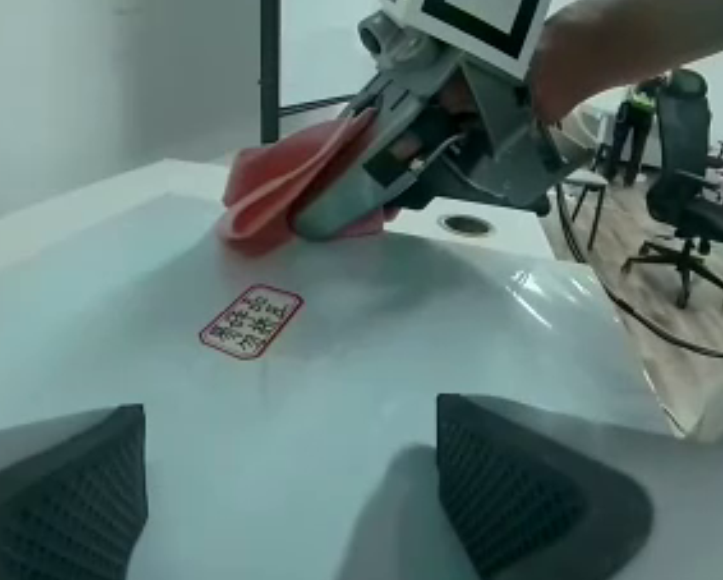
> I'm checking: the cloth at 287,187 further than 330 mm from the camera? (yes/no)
No.
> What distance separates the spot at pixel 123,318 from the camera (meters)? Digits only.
0.127
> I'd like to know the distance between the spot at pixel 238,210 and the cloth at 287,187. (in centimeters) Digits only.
3.0
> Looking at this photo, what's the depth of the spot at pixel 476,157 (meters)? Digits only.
0.205
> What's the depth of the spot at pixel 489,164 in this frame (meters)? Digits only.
0.204
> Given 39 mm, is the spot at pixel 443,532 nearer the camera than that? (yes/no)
No.
